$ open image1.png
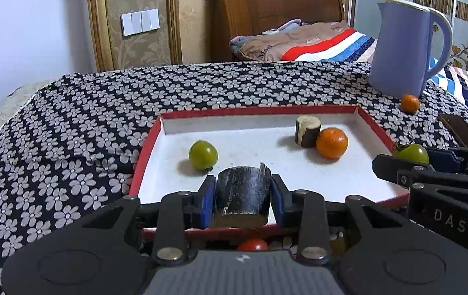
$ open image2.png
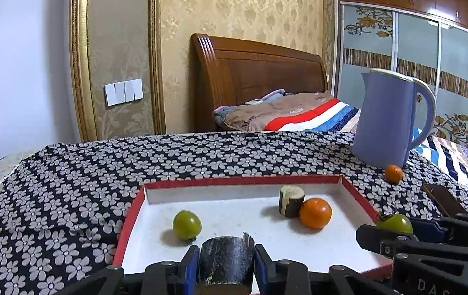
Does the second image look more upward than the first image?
yes
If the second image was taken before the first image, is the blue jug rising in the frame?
yes
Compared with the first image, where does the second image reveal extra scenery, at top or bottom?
top
